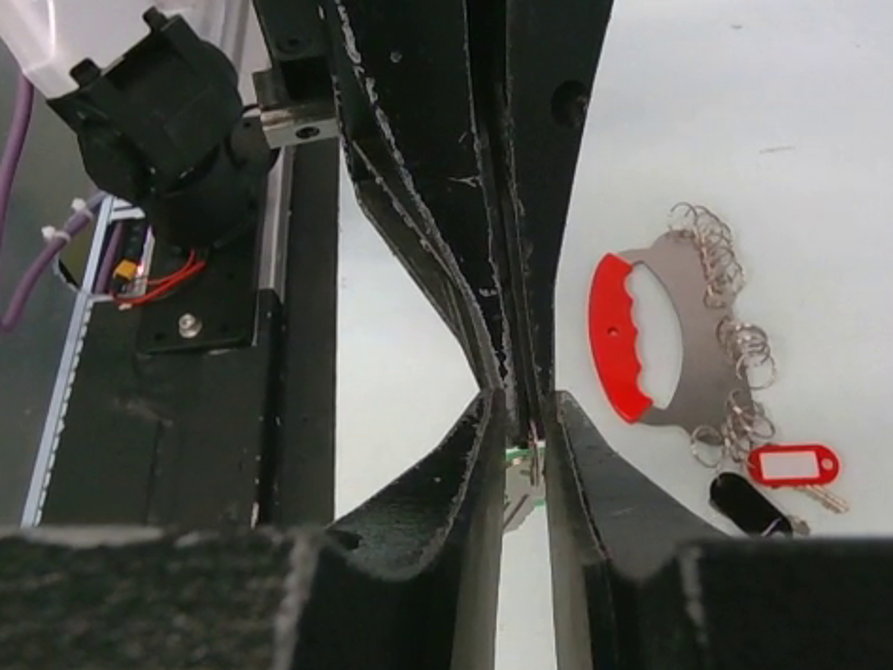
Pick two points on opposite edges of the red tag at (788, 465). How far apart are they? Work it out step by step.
True span ≈ 4.9 cm
Edge pixels: (748, 465), (839, 465)
Apparent span = 839 - 748 = 91 px
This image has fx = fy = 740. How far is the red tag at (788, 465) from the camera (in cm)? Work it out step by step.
Depth = focal length * true span / apparent span = 740 * 4.9 / 91 = 39.8 cm
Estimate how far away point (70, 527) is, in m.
0.391
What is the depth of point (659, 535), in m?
0.077
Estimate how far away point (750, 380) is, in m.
0.428
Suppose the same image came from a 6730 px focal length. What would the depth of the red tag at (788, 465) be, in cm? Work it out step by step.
Depth = focal length * true span / apparent span = 6730 * 4.9 / 91 = 362.4 cm
